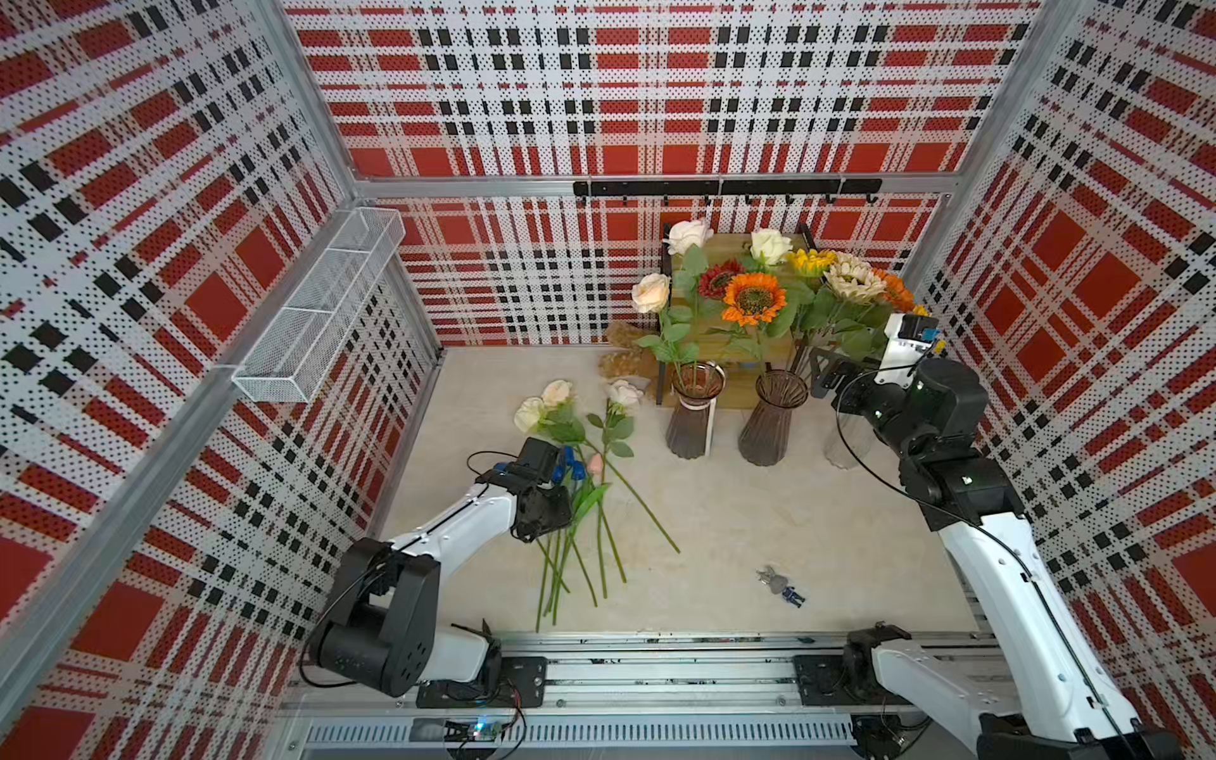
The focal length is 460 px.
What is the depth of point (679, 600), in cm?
83.9
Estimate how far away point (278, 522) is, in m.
0.734
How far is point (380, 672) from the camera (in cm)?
42.0
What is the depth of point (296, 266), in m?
0.772
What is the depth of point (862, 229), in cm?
102.1
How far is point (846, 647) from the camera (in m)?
0.683
